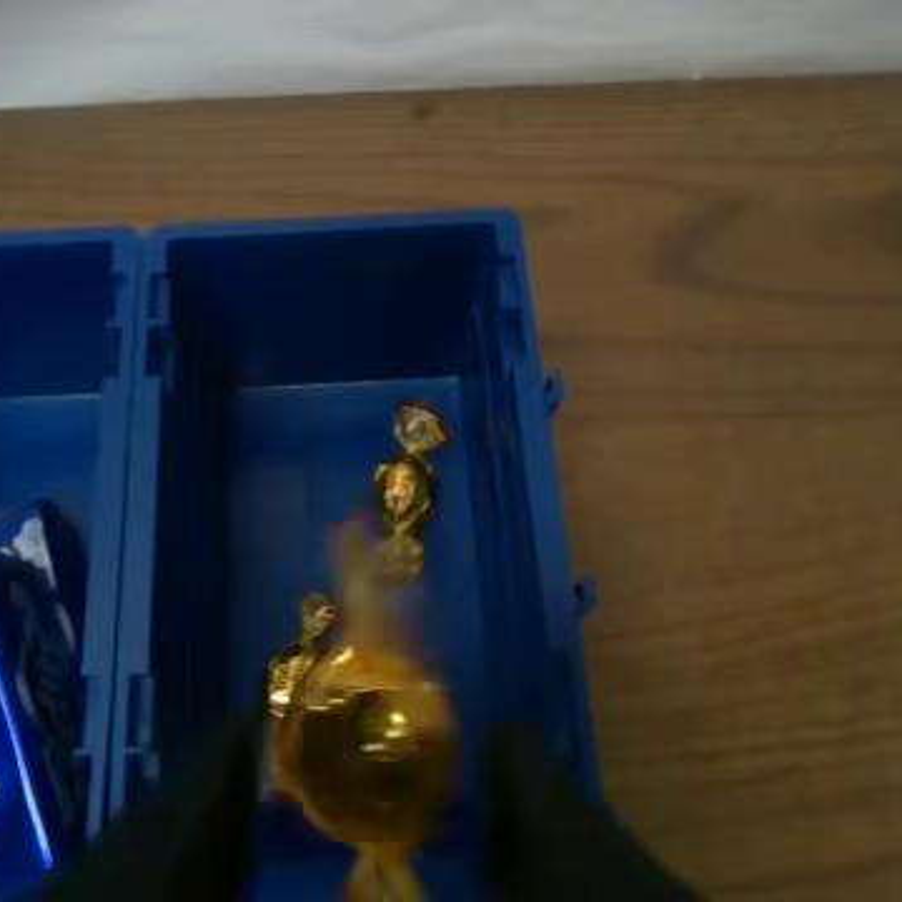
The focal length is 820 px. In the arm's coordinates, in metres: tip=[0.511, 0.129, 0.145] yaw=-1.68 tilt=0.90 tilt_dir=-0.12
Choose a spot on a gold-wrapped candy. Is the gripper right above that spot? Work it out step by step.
Gold-wrapped candy: at (364, 727)
Spot straight below the gripper: (380, 710)
Gap right in the picture ~ -0.002 m
Gap up in the picture ~ -0.003 m
Picture right, in the arm's axes = (cos(yaw), sin(yaw)) = (cos(-1.68), sin(-1.68)) = (-0.109, -0.994)
Picture up, in the arm's axes = (-sin(yaw), cos(yaw)) = (0.994, -0.109)
Move = gap right * picture right + gap up * picture up = -0.002 * (-0.109, -0.994) + (-0.003) * (0.994, -0.109) = (-0.003, 0.002) m
Goal = tip + move = (0.511, 0.129) + (-0.003, 0.002) = (0.508, 0.131) m
Length of the move = sqrt((-0.003)**2 + 0.002**2) = 0.004 m
Lined up (within 0.02 m)? 0.004 < 0.02, so yes
